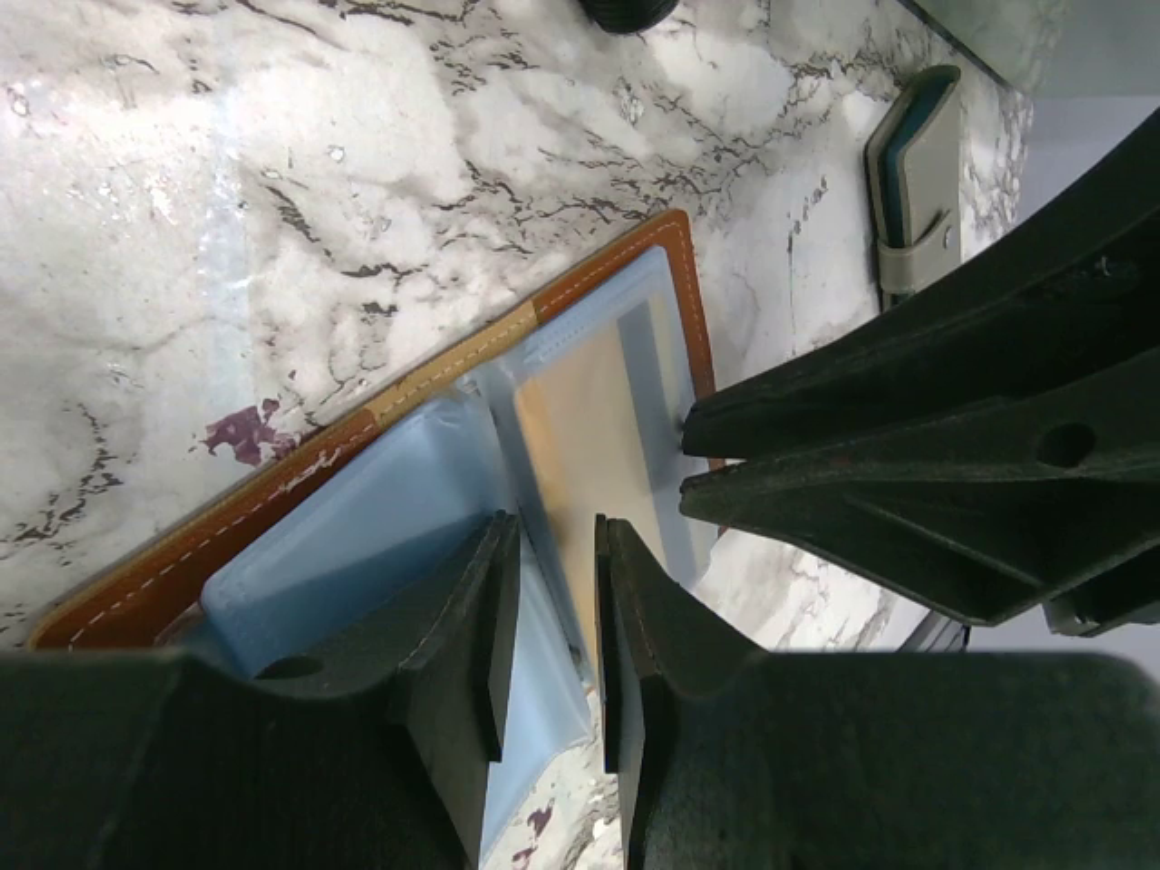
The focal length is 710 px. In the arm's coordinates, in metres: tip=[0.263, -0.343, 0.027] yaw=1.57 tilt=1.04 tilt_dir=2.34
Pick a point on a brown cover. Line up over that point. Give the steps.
Brown cover: at (142, 593)
Spot straight below the gripper: (536, 528)
Gap right in the image: about -0.073 m
Gap up in the image: about 0.009 m (measured in the arm's xy plane; from this camera angle, the point appears below the landing spot)
Image right, in the arm's axes = (cos(yaw), sin(yaw)) = (cos(1.57), sin(1.57)) = (0.001, 1.000)
Image up, in the arm's axes = (-sin(yaw), cos(yaw)) = (-1.000, 0.001)
Move = gap right * image right + gap up * image up = -0.073 * (0.001, 1.000) + 0.009 * (-1.000, 0.001) = (-0.009, -0.073) m
New position = tip + move = (0.263, -0.343) + (-0.009, -0.073) = (0.254, -0.416) m
Length of the move = sqrt((-0.009)^2 + (-0.073)^2) = 0.074 m
Already lined up (within 0.02 m)? 0.074 >= 0.02, so no
